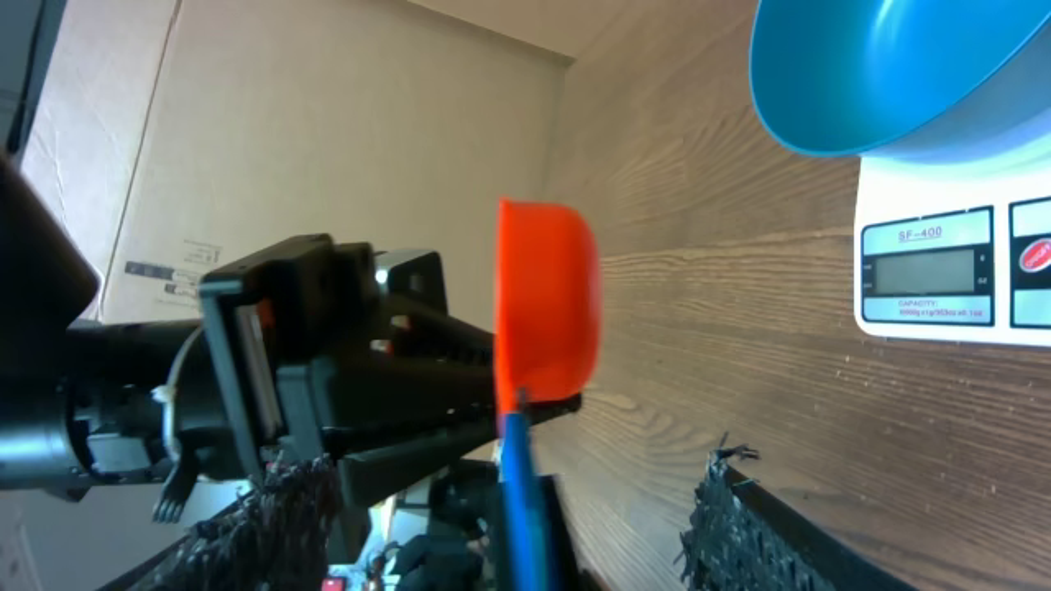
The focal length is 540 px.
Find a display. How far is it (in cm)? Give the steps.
Pixel: (922, 273)
Edge pixels: (923, 251), (925, 293)
Span in the image = sqrt((925 - 923)^2 + (293 - 251)^2) = 42 px
True span ≈ 2.2 cm
Distance from the camera = focal length * true span / span in the image = 540 * 2.2 / 42 = 28.3 cm
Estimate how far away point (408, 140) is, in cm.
87.3
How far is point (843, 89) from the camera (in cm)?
29.4
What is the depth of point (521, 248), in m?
0.142
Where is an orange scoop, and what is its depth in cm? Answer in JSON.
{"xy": [549, 293], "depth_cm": 13.9}
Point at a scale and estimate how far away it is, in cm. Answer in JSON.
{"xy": [954, 215], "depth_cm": 25.8}
